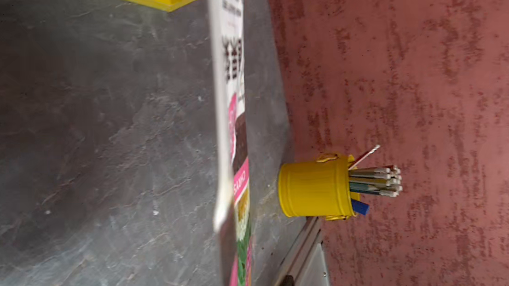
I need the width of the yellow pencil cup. approx. 11.2 centimeters
